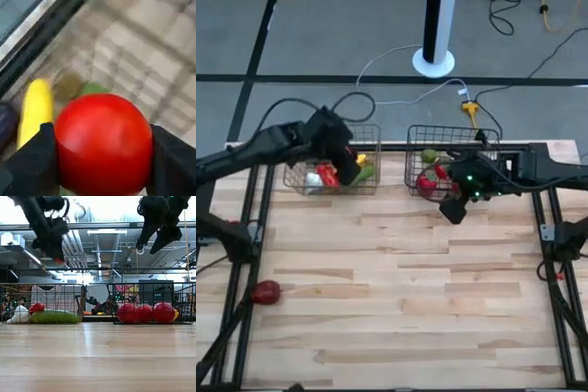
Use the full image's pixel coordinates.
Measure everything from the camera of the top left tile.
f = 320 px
- I'm checking: the red tomato located at column 101, row 131 further than 3.8 cm from the camera?
- yes
- How far off is the red tomato located at column 101, row 131 from the yellow corn located at column 35, row 108? Round it.
- approximately 21 cm
- Next, the distance between the surface at column 57, row 53 and the surface at column 159, row 76. Round it.
- approximately 11 cm
- What depth does the camera see the yellow corn located at column 35, row 108 at? Round it.
- approximately 29 cm
